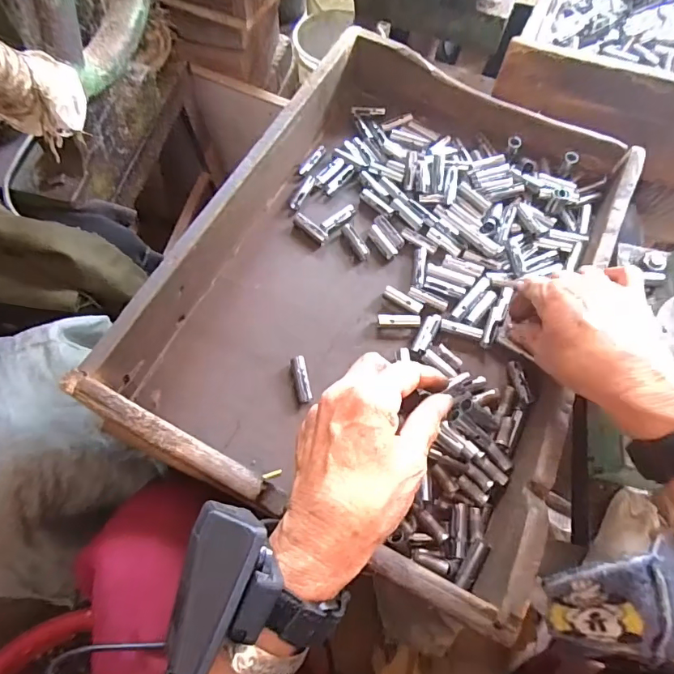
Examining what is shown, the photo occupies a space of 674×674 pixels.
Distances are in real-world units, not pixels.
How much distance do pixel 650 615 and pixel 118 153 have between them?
661 millimetres

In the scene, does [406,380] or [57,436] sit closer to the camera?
[406,380]

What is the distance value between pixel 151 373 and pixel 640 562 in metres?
0.401

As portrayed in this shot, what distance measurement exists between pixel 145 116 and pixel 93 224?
17.0 centimetres

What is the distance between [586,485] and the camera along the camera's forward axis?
395 mm

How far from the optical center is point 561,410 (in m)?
0.333

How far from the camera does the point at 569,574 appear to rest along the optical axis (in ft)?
1.112

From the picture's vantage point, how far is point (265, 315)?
1.337 ft

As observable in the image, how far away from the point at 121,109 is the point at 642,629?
2.266ft

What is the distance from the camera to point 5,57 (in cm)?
29.0

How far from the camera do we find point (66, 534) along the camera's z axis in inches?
16.75

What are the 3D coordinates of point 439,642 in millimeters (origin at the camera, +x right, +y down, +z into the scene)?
(137, 409, 615)

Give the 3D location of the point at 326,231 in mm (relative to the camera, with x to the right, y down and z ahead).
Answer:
(-10, -101, 440)

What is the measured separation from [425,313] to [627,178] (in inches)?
9.30

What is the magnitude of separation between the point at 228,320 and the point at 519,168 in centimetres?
32.9

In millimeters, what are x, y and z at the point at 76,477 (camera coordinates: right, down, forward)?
(-219, 118, 387)

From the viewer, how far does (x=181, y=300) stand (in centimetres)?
37.7

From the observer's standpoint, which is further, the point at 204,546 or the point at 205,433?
the point at 205,433

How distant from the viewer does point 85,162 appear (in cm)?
47.2

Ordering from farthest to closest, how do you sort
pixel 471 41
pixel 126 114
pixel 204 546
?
pixel 471 41 > pixel 126 114 > pixel 204 546

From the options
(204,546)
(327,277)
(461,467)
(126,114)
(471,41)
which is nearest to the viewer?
(204,546)

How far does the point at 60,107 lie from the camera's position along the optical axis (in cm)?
34.7

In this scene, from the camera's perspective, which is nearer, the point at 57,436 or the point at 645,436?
the point at 645,436
